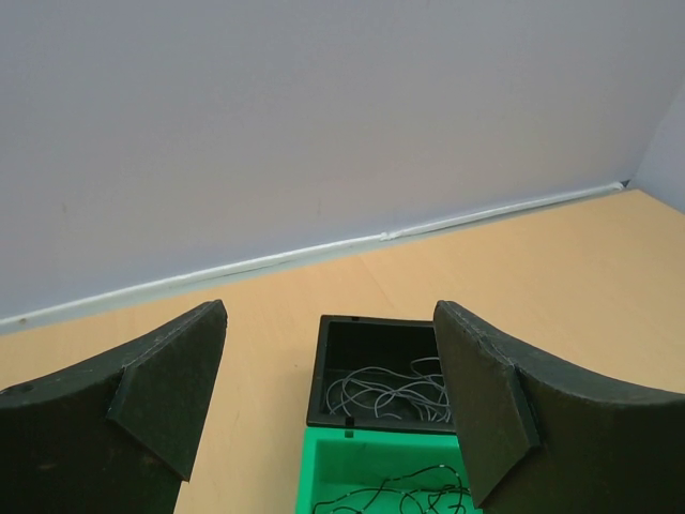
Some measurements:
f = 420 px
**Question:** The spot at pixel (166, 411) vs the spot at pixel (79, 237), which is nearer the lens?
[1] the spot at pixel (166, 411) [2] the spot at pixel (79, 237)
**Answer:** 1

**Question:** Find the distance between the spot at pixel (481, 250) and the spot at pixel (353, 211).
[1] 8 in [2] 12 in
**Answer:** 1

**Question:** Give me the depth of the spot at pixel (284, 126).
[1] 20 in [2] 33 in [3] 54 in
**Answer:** 1

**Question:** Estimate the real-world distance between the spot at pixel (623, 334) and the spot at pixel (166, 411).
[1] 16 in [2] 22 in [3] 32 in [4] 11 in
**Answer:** 2

